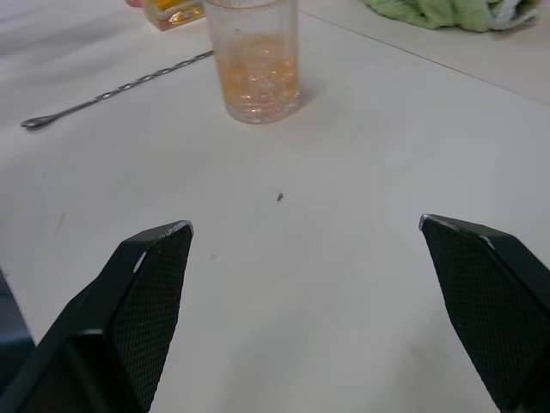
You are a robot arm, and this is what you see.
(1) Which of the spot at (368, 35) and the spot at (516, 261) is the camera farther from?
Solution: spot at (368, 35)
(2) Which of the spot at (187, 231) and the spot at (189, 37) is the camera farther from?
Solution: spot at (189, 37)
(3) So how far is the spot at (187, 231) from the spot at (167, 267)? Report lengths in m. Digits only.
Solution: 0.021
